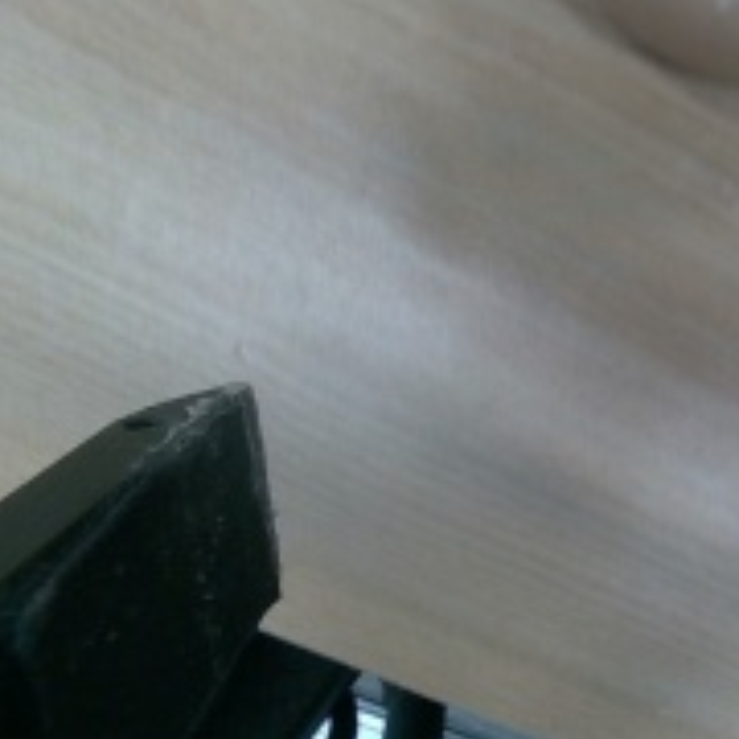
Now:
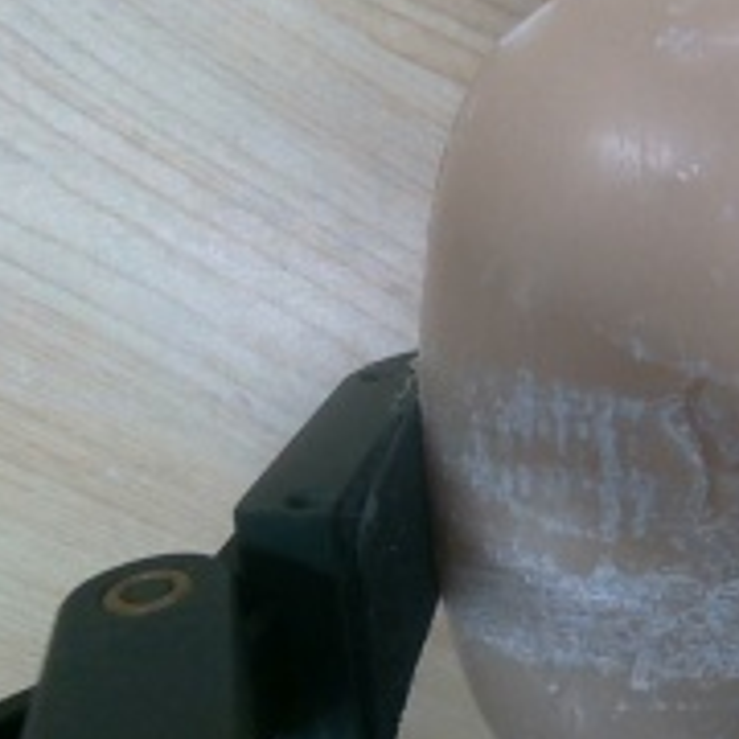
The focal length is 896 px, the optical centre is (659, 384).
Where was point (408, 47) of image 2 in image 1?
out of view
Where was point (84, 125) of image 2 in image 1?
out of view
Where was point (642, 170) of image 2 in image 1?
out of view
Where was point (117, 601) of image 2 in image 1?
on the gripper
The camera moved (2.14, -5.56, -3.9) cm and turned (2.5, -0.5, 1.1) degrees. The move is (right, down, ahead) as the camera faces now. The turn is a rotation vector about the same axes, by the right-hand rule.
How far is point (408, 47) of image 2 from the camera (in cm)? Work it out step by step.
Same point in image 1: out of view, so can't triangulate
Estimated depth ≈ 11.9 cm
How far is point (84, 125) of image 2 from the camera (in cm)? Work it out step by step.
Same point in image 1: out of view, so can't triangulate
Estimated depth ≈ 12.4 cm
